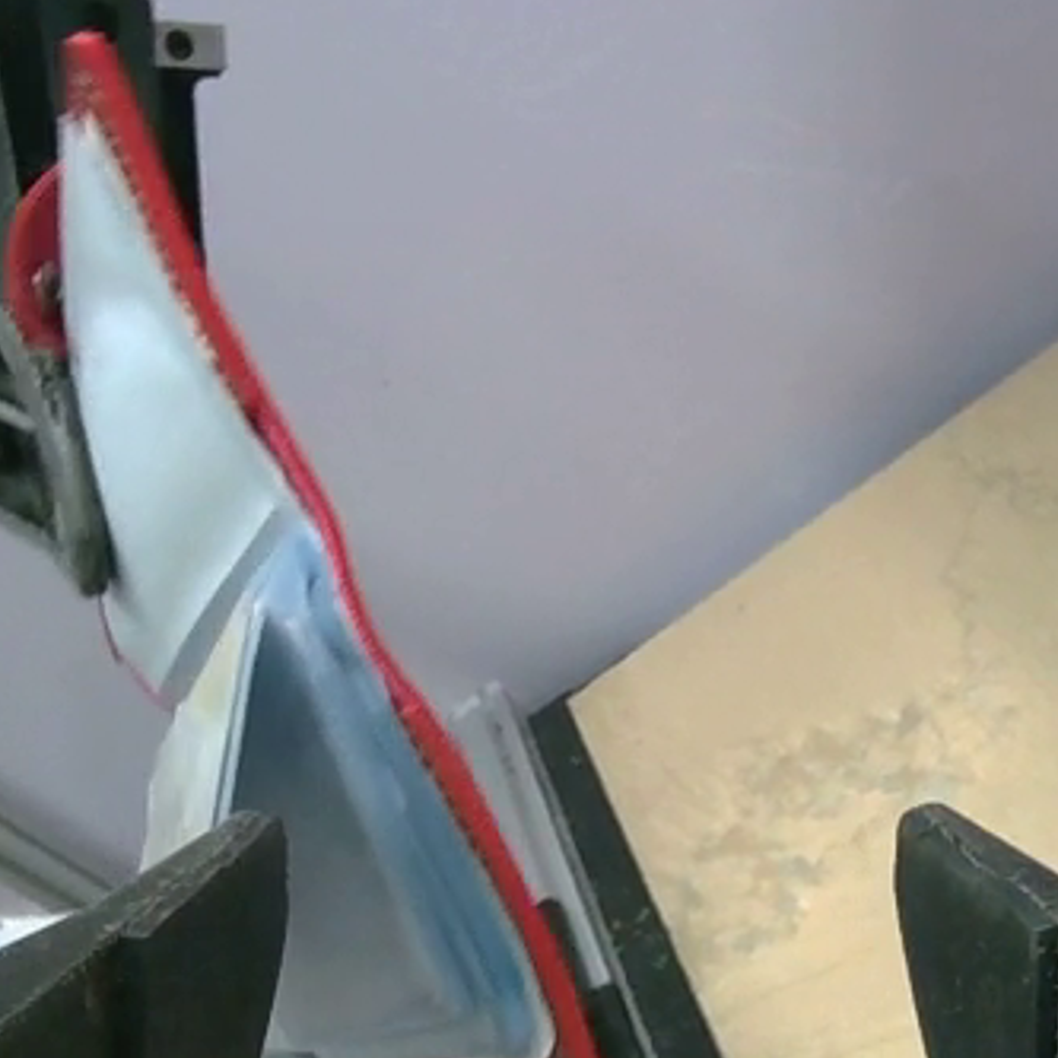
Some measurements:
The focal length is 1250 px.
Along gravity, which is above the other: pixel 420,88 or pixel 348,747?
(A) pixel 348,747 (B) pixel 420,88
A
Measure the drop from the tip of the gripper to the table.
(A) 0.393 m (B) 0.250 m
A
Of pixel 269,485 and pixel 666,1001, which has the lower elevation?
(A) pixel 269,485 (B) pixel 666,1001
B
